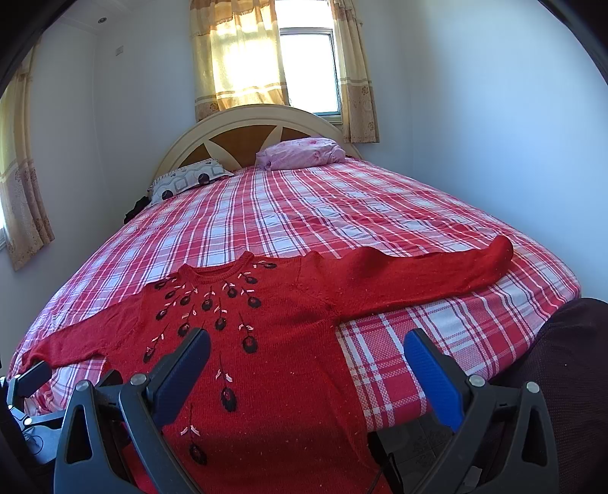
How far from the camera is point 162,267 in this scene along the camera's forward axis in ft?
1.687

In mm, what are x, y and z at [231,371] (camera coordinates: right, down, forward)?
(-90, 132, 250)

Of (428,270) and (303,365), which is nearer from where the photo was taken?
(303,365)

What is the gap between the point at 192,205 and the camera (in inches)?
39.85

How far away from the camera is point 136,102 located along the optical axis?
1.299 m

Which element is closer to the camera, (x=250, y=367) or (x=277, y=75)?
(x=250, y=367)

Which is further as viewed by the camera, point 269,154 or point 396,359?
point 269,154

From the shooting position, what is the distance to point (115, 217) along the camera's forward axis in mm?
1704

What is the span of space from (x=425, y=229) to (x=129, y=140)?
2.359m

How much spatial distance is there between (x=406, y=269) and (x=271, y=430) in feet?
1.025

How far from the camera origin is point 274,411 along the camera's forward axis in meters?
0.206

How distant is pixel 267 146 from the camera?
5.733 feet

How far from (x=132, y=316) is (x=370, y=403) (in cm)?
42.9

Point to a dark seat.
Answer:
(562, 361)

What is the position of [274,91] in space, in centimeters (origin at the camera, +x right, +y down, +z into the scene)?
(-26.2, -141.6, 156.2)

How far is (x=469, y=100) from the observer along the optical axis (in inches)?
41.90

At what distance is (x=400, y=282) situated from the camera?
0.341m

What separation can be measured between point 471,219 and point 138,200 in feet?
7.934
